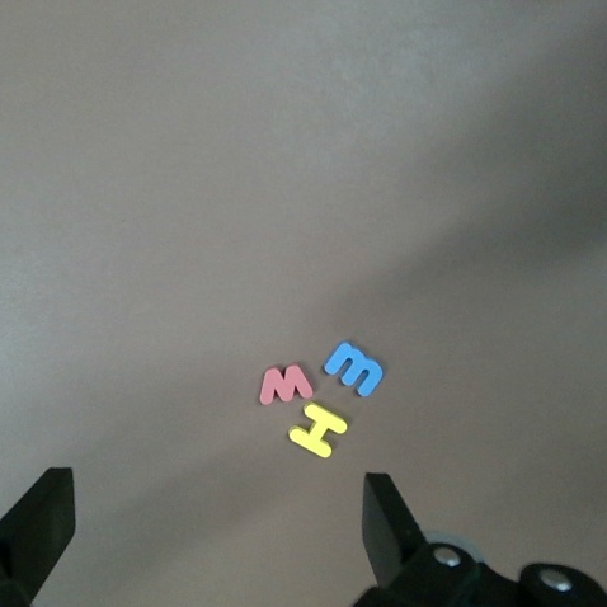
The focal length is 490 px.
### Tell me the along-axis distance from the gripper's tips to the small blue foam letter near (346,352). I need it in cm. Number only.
16.6

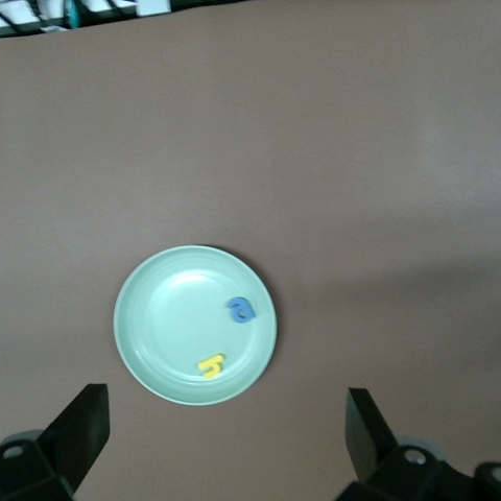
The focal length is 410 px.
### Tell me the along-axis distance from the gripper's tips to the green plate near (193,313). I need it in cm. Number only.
35.1

